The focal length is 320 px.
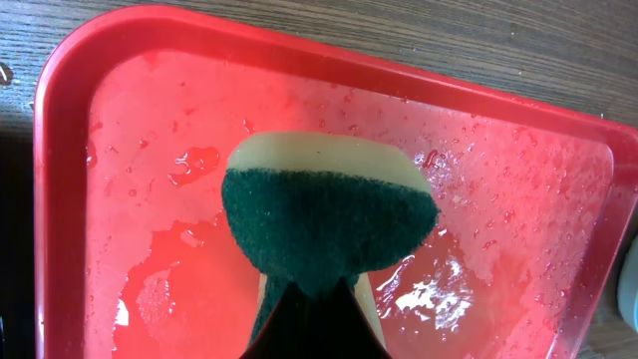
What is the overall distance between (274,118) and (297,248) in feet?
0.33

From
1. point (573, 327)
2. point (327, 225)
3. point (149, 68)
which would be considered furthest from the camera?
point (573, 327)

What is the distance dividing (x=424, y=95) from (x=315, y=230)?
14.0 centimetres

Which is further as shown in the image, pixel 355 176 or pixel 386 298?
pixel 386 298

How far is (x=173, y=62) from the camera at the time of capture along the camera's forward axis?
14.6 cm

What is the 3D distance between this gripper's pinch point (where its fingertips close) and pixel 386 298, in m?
0.14

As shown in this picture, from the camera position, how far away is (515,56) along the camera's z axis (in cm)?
21.4

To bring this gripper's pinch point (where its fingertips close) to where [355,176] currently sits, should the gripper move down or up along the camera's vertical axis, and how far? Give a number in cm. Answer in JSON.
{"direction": "up", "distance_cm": 3.5}

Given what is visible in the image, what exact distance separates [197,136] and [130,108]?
0.102 feet

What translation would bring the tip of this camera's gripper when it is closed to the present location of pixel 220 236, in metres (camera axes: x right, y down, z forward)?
(-0.052, -0.003, 0.077)

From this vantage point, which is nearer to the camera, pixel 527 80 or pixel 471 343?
pixel 527 80

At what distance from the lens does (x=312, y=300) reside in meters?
0.08

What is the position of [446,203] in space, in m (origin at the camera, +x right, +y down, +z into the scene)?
(0.086, 0.016, 0.219)

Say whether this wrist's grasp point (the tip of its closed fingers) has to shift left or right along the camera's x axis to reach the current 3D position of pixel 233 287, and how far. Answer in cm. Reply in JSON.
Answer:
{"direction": "left", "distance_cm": 4.8}

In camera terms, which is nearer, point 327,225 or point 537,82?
point 327,225

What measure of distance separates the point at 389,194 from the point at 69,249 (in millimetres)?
145

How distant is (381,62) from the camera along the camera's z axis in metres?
0.17

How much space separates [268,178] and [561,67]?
0.25 m

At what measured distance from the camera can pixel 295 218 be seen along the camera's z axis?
0.269 ft

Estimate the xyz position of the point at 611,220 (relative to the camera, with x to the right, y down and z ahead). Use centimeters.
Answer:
(25.8, 3.6, 28.4)

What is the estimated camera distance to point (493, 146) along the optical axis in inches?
8.72

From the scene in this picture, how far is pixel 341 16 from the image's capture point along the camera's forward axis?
0.17 m

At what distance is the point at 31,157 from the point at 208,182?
74 millimetres

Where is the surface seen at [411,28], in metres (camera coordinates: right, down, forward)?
(0.052, -0.087, 0.184)

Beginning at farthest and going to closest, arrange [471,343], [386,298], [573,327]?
[573,327]
[471,343]
[386,298]

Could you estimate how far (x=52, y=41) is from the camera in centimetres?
13.2

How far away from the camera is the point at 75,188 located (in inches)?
5.50
